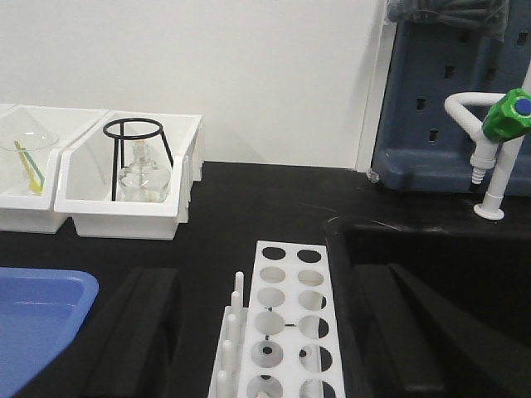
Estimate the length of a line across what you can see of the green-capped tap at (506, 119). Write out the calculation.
Real size ≈ 4.5 cm
Edge pixels: (506, 94), (506, 140)
Size in the image = 140 - 94 = 46 px
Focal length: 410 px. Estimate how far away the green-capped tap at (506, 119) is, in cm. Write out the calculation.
Depth = focal length · real size / size in the image = 410 · 4.5 / 46 = 40.1 cm
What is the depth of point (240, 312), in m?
0.37
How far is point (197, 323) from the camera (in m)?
0.44
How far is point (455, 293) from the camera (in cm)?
65.6
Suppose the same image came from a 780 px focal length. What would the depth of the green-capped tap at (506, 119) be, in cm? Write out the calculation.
Depth = focal length · real size / size in the image = 780 · 4.5 / 46 = 76.3 cm
